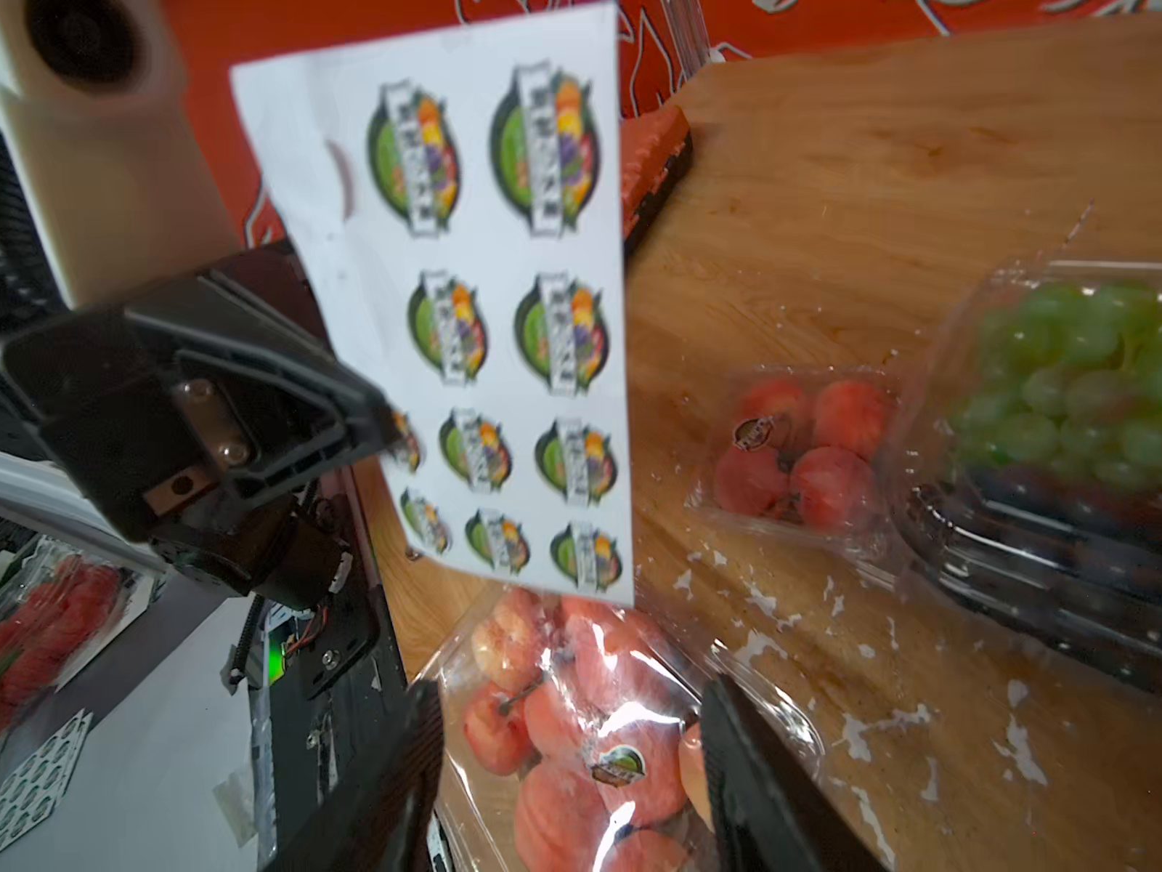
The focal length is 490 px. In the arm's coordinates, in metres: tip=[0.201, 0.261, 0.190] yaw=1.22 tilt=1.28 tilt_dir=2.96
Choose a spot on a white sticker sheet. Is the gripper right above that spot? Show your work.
White sticker sheet: pixel (436, 147)
Where the gripper would land: (779, 828)
Gap right in the picture ~ 0.011 m (as if seen from straight overhead; perspective puts the point's pixel left of the landing spot)
Gap up in the picture ~ 0.069 m
Picture right, in the arm's axes = (cos(yaw), sin(yaw)) = (cos(1.22), sin(1.22)) = (0.344, 0.939)
Picture up, in the arm's axes = (-sin(yaw), cos(yaw)) = (-0.939, 0.344)
Move = gap right * picture right + gap up * picture up = 0.011 * (0.344, 0.939) + 0.069 * (-0.939, 0.344) = (-0.061, 0.034) m
Target = tip + move = (0.201, 0.261) + (-0.061, 0.034) = (0.140, 0.295) m
Length of the move = sqrt((-0.061)**2 + 0.034**2) = 0.070 m
Lined up (within 0.02 m)? 0.070 >= 0.02, so no
